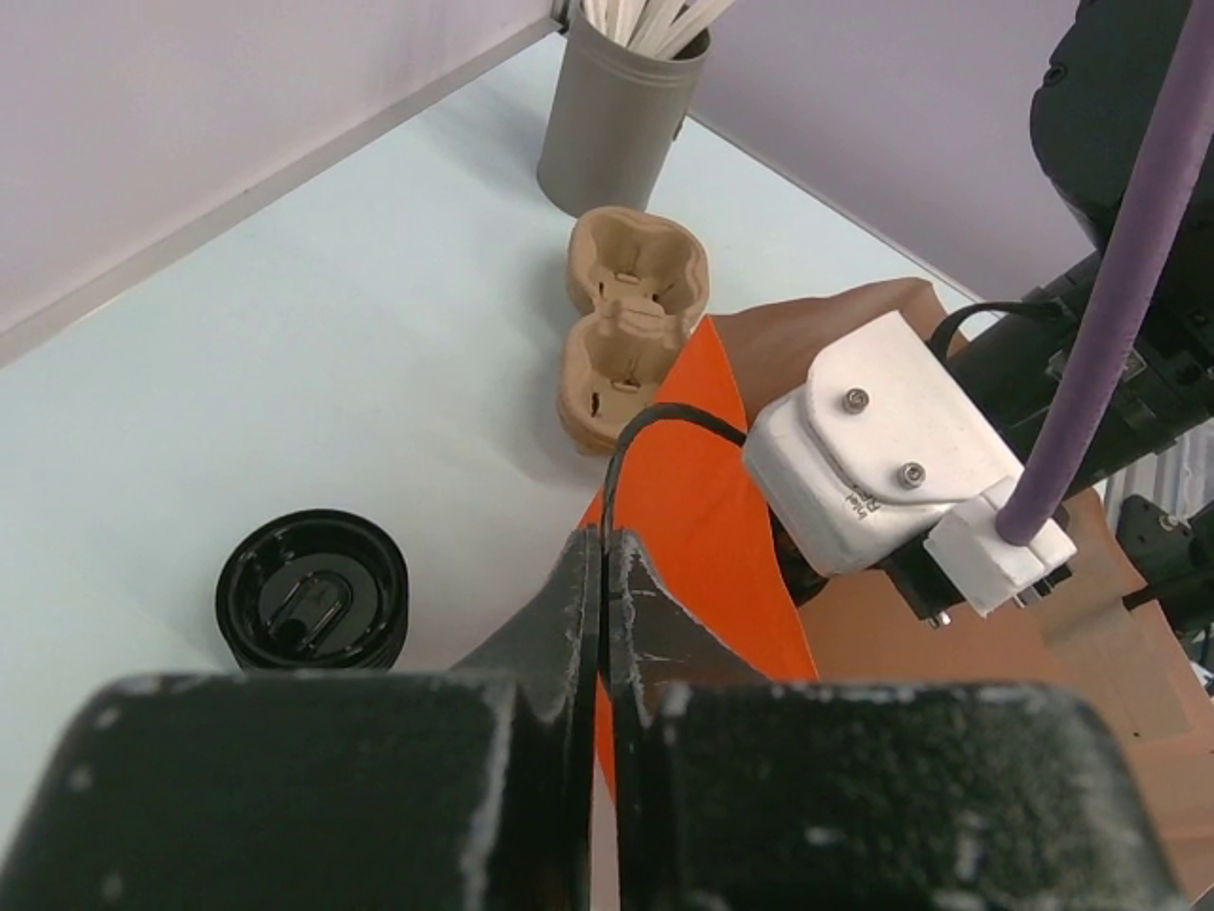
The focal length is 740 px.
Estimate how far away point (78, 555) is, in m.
0.40
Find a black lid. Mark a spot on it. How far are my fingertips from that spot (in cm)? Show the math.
Where the fingertips would meet: pixel (604, 549), depth ≈ 14.9 cm
Black lid: pixel (313, 589), depth ≈ 38.3 cm
Ahead = object depth - fingertip depth = 38.3 - 14.9 = 23.4 cm
Right of the fingertips ≈ -15.4 cm
Down from the fingertips ≈ 4.9 cm
Straight-line distance = sqrt(ahead^2 + right^2 + down^2) = sqrt(23.4^2 + (-15.4)^2 + 4.9^2) = 28.4 cm
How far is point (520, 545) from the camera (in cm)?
47.9
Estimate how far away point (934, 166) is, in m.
0.76
